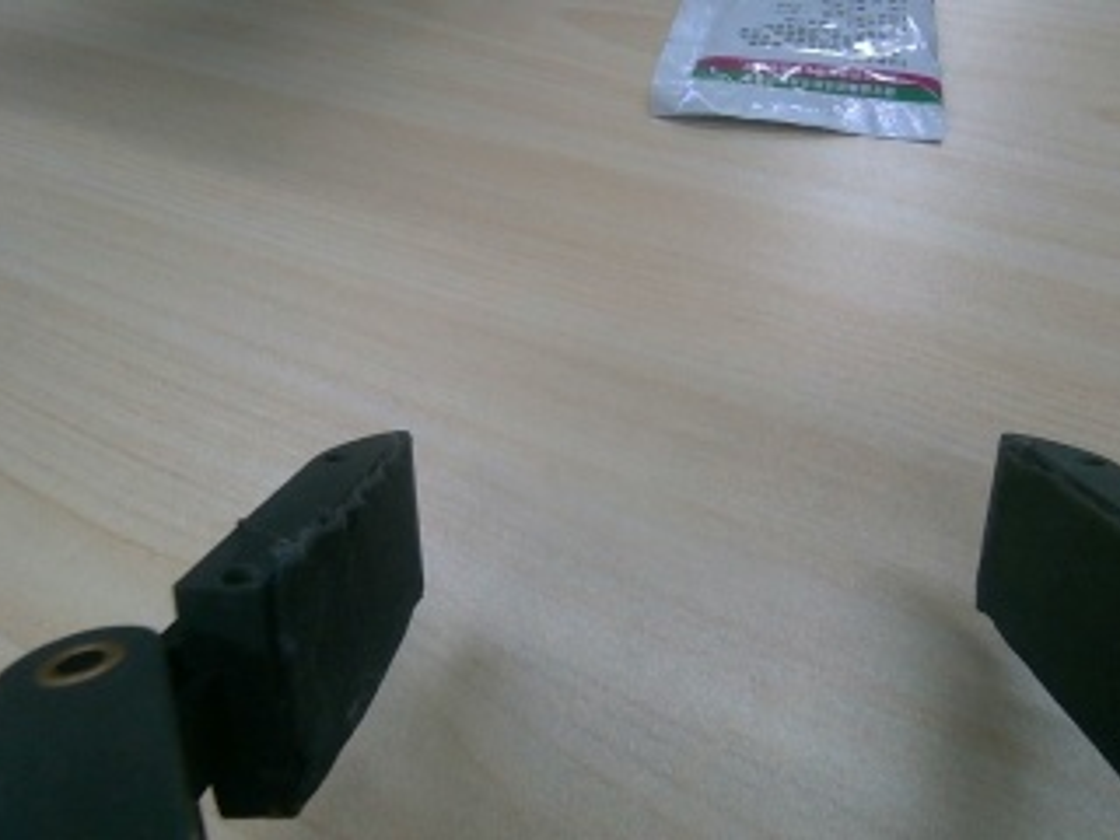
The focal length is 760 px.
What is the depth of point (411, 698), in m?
0.106
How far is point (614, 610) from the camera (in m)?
0.113
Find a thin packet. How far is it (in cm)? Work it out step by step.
Position in the image: (803, 61)
Edge pixels: (656, 70), (939, 70)
Size in pixels = 939 - 656 = 283 px
True size ≈ 6.9 cm
Depth = focal length · true size / size in pixels = 760 · 6.9 / 283 = 18.5 cm
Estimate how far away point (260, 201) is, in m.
0.174
